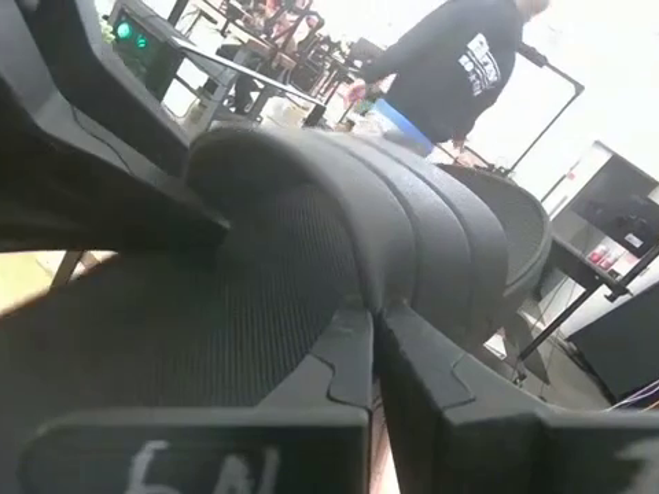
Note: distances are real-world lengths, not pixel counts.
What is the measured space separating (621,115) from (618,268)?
4.426ft

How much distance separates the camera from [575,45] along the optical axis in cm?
348.2

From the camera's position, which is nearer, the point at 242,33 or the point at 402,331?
the point at 402,331

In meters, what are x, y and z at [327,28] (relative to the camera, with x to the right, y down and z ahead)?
(-0.018, -1.596, 3.268)

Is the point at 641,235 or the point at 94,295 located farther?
the point at 641,235

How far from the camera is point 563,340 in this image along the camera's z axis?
15.539 ft

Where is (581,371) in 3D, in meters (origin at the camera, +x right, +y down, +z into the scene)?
(2.462, 1.216, 4.445)

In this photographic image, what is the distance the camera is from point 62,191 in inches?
4.04

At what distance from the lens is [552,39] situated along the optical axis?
11.502 feet

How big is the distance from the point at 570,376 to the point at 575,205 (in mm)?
1790

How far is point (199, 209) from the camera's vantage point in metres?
0.13

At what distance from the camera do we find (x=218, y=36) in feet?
9.48

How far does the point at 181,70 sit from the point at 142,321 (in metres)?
3.83

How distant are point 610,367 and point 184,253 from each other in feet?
16.10

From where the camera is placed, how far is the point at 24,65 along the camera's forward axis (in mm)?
80

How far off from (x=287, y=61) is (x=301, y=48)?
15.1 cm

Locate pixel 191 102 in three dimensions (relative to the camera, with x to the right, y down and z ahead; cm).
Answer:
(-109.9, -115.1, 354.2)

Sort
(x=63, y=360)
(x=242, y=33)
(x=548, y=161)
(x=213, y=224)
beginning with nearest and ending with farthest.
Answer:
(x=63, y=360) < (x=213, y=224) < (x=242, y=33) < (x=548, y=161)

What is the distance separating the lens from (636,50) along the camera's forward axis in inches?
134.98

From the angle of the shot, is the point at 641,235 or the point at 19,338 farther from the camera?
the point at 641,235

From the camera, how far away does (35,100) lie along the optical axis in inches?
3.29

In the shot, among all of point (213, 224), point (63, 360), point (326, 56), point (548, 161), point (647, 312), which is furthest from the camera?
point (647, 312)

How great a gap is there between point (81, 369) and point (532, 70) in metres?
4.05
